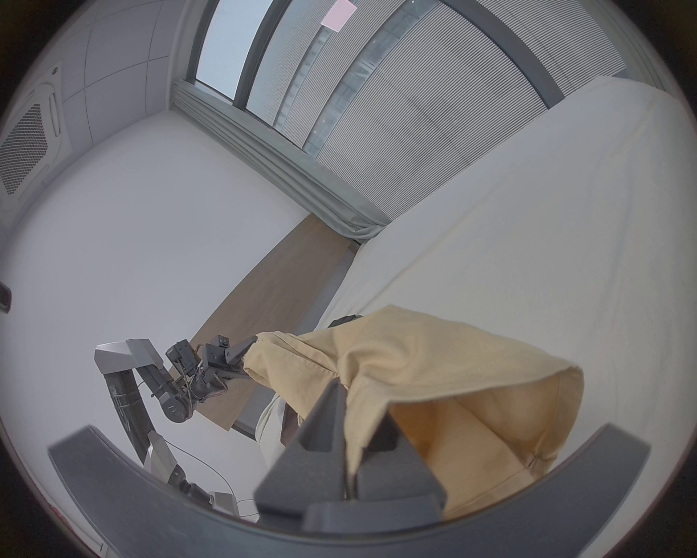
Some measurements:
which farther pixel (x=446, y=132) vs pixel (x=345, y=223): pixel (x=345, y=223)
relative depth pixel (x=267, y=215) wrt pixel (x=423, y=179): 18.5 cm
pixel (x=251, y=393) depth value: 77.8 cm
dist pixel (x=446, y=132) to pixel (x=267, y=215): 126.7 cm
